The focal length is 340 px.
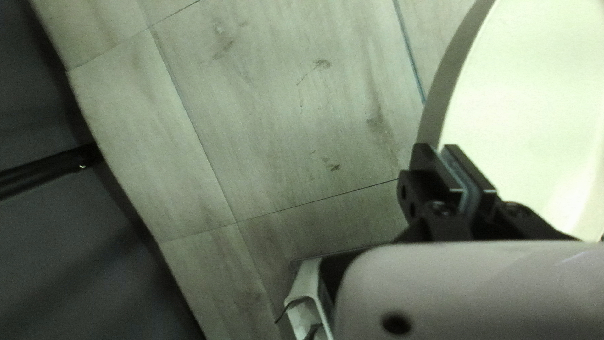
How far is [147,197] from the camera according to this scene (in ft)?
2.081

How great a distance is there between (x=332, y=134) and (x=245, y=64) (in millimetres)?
162

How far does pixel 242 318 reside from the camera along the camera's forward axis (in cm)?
66.7

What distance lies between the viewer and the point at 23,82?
55.3 cm

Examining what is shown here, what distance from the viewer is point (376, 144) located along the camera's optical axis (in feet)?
1.563

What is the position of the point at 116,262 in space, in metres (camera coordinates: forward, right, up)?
(0.568, -0.308, -0.156)

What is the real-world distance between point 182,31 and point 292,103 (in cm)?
19.6

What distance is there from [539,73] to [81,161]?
0.661 metres

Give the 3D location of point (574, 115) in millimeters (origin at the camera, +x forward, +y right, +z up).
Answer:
(179, 145, 29)

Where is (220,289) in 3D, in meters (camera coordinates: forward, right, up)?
(0.659, -0.154, -0.234)

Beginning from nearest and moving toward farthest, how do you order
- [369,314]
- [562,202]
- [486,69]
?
1. [369,314]
2. [486,69]
3. [562,202]

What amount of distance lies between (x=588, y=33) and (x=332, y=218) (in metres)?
0.408

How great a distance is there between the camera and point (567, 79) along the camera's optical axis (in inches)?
6.68

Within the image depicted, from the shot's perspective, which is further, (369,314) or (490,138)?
(490,138)

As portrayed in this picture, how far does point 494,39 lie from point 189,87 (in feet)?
1.527

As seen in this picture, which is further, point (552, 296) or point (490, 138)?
point (490, 138)

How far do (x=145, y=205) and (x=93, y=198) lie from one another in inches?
3.39

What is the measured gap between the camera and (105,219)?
0.583 metres

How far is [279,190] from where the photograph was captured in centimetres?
54.6

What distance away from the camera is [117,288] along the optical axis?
0.556 meters

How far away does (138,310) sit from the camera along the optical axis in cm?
57.5

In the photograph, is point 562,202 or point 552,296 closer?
point 552,296

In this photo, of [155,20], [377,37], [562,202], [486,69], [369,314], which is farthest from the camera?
[155,20]
